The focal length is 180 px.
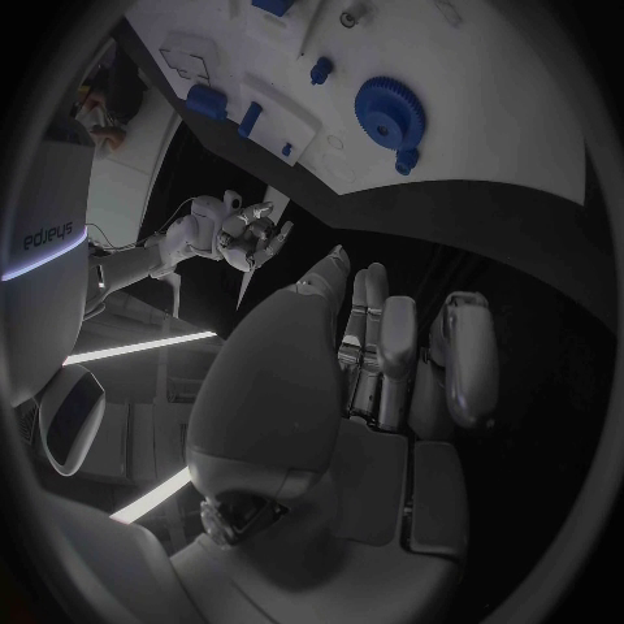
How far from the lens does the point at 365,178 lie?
0.667ft

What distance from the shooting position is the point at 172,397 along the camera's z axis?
179.5 centimetres

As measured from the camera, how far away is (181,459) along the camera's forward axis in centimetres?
133.7

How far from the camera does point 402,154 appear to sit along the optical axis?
122 mm

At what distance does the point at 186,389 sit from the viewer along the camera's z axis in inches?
79.91

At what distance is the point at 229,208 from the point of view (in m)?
0.31

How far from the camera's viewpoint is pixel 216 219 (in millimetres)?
309

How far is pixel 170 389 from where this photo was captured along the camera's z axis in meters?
1.84
